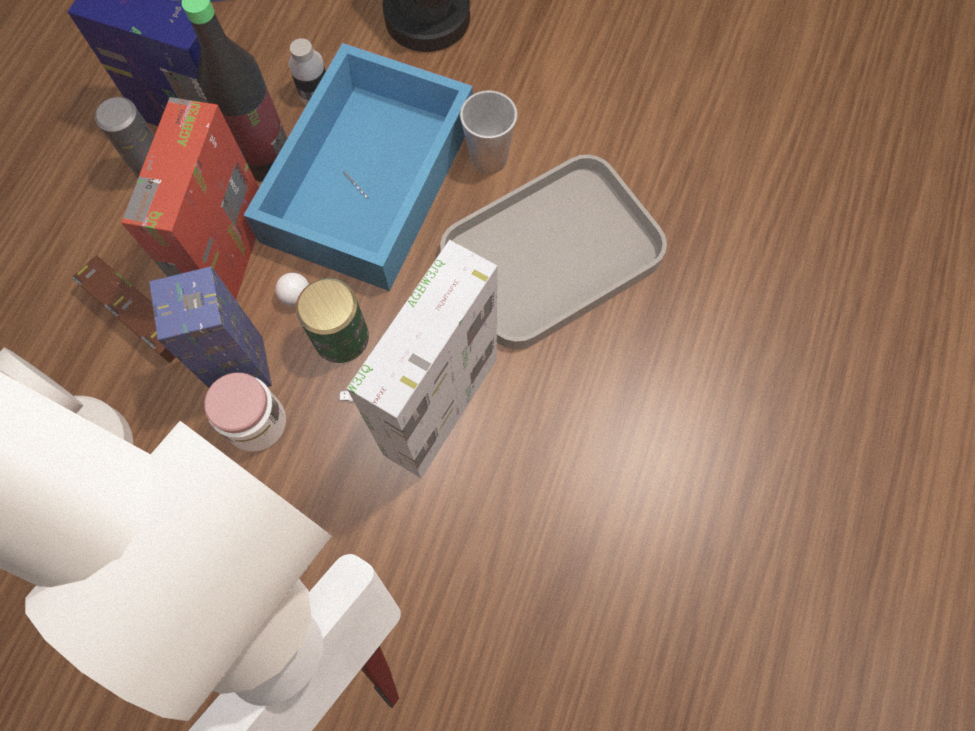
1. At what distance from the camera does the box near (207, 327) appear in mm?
860
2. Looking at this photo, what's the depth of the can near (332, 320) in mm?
970
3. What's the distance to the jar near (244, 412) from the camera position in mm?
947
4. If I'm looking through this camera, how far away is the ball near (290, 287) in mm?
1058
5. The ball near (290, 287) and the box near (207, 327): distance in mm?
211
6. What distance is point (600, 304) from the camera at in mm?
1094
